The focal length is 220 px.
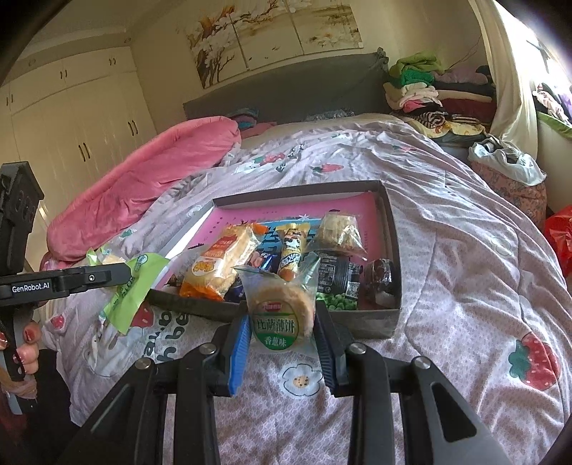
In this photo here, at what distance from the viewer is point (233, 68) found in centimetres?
170.2

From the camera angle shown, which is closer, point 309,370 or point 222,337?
point 222,337

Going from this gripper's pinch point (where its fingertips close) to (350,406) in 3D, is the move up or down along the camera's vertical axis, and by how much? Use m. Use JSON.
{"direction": "down", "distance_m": 0.068}

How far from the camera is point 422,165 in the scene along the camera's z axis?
1.230 ft

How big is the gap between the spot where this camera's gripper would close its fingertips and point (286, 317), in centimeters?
3.0

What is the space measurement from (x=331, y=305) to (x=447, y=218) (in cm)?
19.2

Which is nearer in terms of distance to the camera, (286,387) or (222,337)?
(222,337)

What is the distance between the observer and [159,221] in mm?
439

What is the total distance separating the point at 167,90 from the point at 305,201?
2.920 meters

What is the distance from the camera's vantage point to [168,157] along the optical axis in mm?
750

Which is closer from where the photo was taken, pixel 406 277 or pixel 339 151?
pixel 406 277

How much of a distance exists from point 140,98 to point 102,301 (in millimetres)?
3162

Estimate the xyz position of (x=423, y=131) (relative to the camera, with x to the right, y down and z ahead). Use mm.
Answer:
(897, -758, 1042)

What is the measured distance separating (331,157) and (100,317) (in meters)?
0.616

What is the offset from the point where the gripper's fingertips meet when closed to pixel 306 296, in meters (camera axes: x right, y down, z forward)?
(0.010, -0.015, -0.028)

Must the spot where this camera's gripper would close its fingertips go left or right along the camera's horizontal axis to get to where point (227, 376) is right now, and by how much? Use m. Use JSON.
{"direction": "left", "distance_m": 0.021}

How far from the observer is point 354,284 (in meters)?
0.167

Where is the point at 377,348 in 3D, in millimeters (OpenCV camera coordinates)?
(73, 76, 147)

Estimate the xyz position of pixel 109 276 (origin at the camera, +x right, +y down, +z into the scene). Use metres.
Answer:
(-0.143, 0.021, 0.138)

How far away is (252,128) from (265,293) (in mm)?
1969

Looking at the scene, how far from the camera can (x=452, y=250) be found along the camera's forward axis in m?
0.183

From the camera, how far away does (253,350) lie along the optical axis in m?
0.172

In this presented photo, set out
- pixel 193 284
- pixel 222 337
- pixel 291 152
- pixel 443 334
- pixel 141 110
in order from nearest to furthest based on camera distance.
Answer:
1. pixel 222 337
2. pixel 443 334
3. pixel 193 284
4. pixel 291 152
5. pixel 141 110

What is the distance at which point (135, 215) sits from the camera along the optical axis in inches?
24.50

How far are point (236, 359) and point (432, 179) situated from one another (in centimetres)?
39.7

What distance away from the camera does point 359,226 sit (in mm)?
257

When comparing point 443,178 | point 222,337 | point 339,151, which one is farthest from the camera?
point 339,151
